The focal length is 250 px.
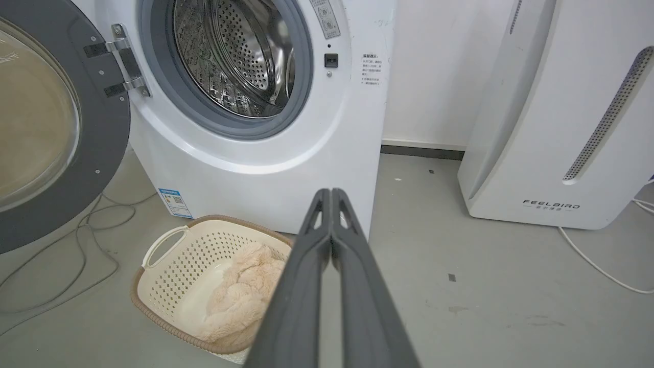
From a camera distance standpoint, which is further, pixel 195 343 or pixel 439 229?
pixel 439 229

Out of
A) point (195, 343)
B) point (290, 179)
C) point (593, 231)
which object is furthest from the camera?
point (593, 231)

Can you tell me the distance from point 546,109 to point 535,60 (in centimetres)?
10.4

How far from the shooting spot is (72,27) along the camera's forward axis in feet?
1.283

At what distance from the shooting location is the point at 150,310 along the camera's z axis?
428mm

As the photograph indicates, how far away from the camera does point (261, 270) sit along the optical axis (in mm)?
509

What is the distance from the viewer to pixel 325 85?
1.462 ft

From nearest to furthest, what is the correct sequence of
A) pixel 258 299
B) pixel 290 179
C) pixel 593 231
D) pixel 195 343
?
pixel 195 343 → pixel 258 299 → pixel 290 179 → pixel 593 231

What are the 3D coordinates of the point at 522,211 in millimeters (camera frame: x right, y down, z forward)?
(560, 86, 698)

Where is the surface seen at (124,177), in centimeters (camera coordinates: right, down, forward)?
(-83.1, -1.7, 101.0)

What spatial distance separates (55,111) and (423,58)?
3.031 ft

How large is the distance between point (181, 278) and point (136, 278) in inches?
4.62

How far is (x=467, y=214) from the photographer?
787 millimetres

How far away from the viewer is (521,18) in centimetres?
51.7

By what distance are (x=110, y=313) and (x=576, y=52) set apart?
1.126 m

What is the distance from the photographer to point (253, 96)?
0.834 metres

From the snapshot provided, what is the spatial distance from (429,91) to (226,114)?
67.9cm

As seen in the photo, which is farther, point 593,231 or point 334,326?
point 593,231

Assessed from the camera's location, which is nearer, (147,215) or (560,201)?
(560,201)

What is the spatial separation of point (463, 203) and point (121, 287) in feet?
3.349

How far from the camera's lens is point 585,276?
0.600 meters

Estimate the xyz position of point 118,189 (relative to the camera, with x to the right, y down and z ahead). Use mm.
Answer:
(-806, 32, 951)

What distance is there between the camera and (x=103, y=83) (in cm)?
45.2
